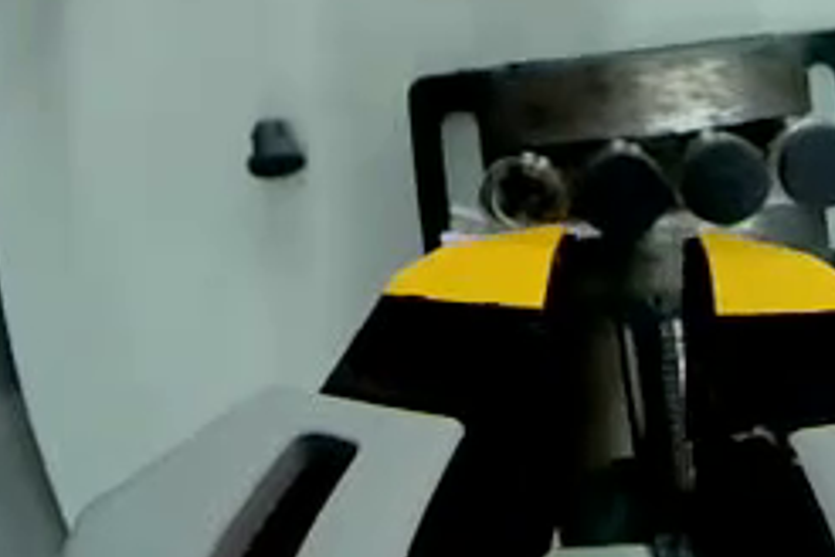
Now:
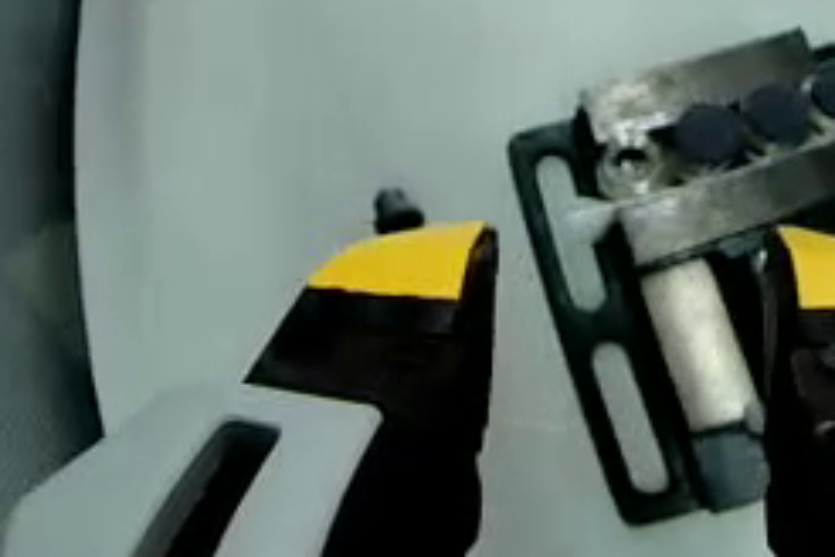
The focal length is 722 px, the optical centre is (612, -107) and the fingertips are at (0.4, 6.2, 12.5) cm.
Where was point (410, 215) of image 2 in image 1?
[292, 159]
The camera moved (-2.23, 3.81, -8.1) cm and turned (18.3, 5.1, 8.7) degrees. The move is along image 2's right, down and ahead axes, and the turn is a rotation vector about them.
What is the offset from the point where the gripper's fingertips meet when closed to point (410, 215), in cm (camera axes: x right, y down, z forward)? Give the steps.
Match in image 1: (292, 159)
Lens distortion: significant, but it mostly cancels in the depth
Corrected for the turn = (292, 159) rotated by (-18.3, -5.1, -8.7) degrees = (207, 560)
Disparity in y = 560 - 215 = 345 px
Pixels from centre = 560 - (-107) = 667 px
Depth = (focal length * move down - pixels from centre * move ahead) / disparity = (722 * 3.81 - 667 * (-8.1)) / 345 = (2750.82 - (-5402.7)) / 345 = 8153.52 / 345 = 23.6 cm
Right of the camera ≈ -7.3 cm
Down from the camera ≈ 11.7 cm
From the fingertips = (right, down, depth) - fingertips = (-7.3, 11.7, 23.6) - (0.4, 6.2, 12.5) = (-7.7, 5.5, 11.1) cm
Would closing now pinch that exact spot? no
